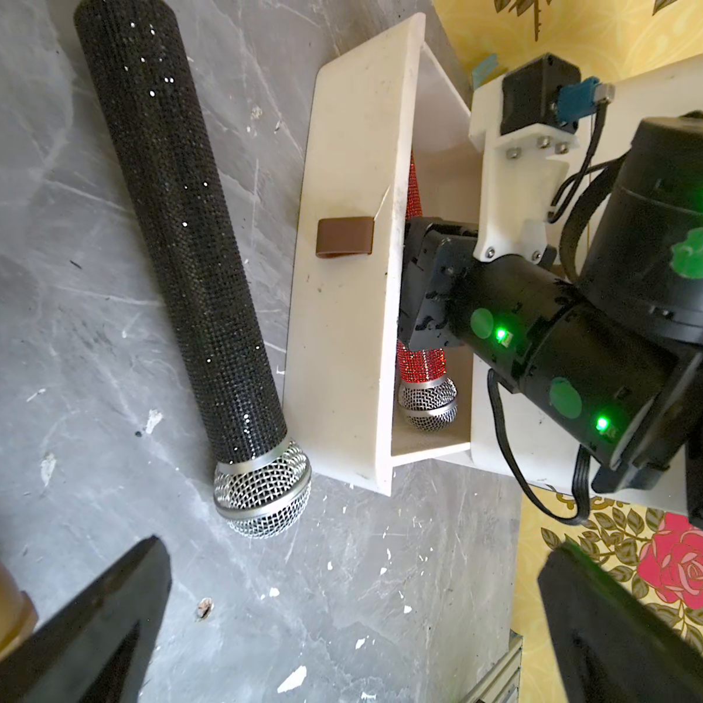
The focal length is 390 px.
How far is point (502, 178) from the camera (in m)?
0.202
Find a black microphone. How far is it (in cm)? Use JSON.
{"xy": [129, 33], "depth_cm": 15.4}
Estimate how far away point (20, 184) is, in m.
0.150
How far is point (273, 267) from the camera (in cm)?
24.9
